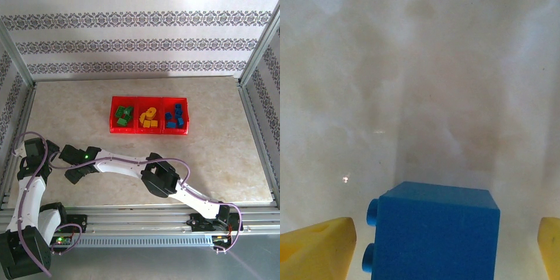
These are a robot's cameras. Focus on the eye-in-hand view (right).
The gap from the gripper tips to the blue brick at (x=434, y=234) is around 24 millimetres.
